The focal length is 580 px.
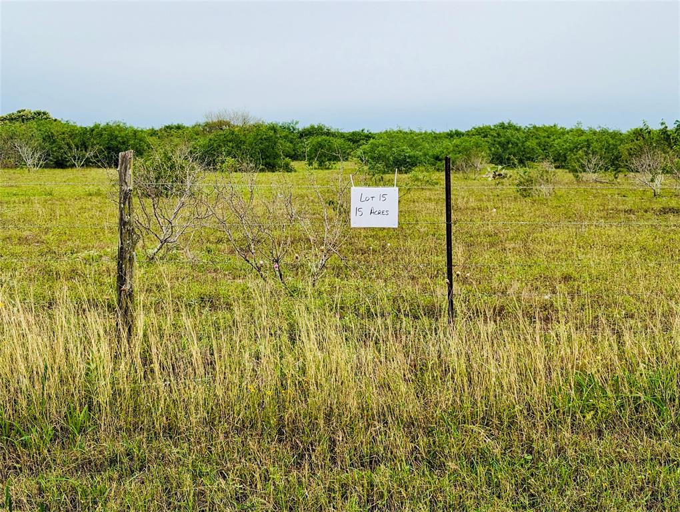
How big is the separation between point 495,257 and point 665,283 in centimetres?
258

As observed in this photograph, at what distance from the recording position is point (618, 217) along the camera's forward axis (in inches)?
529

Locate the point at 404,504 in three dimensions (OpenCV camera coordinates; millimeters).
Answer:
(306, 1182, 2758)

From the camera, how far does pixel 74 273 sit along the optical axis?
7.85 m

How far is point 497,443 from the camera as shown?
10.3 ft

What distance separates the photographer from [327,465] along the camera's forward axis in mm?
3027

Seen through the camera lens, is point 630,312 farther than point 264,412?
Yes

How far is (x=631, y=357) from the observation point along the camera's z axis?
3824mm

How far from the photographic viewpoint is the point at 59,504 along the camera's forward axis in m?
2.77

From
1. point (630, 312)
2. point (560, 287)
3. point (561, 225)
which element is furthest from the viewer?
point (561, 225)

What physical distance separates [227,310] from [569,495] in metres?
3.96

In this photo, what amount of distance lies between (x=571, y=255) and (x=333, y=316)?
5759 millimetres

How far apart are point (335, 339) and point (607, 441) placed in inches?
68.8

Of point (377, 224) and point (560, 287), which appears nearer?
point (377, 224)

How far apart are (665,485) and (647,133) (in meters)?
21.5

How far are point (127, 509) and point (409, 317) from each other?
3027 mm

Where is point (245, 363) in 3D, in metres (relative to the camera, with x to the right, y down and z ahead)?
(-0.62, 0.70, 3.78)

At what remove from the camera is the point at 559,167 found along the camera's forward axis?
109ft

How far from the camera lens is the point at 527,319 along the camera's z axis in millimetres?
4918

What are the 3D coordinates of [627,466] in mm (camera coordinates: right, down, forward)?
(1480, 1082, 2980)

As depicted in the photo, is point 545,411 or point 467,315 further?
point 467,315

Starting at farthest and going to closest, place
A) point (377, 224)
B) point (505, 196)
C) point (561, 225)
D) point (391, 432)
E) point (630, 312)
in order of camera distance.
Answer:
point (505, 196) > point (561, 225) > point (630, 312) > point (377, 224) > point (391, 432)

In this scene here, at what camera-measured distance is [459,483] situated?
2883 millimetres
